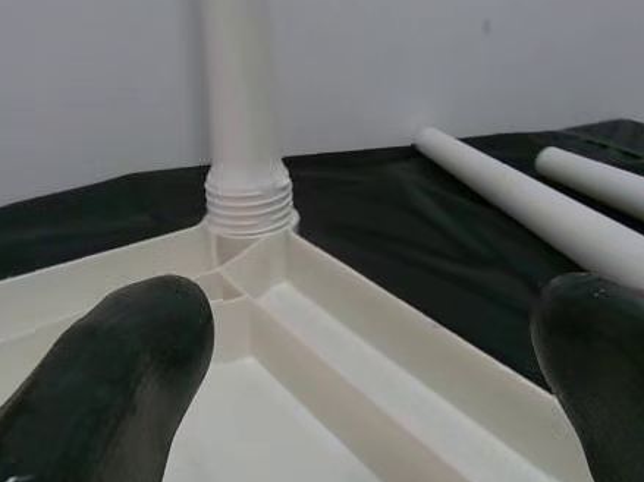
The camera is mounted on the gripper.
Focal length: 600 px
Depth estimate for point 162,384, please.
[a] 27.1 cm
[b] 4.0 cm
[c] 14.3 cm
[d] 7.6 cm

d

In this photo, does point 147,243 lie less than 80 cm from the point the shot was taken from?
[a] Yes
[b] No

a

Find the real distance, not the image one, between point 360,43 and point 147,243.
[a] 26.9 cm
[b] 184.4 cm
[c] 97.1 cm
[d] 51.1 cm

a

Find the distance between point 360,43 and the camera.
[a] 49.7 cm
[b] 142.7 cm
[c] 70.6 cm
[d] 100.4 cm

a

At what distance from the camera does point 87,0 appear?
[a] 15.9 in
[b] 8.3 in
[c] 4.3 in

a

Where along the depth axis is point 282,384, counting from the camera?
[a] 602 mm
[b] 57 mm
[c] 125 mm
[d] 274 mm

d

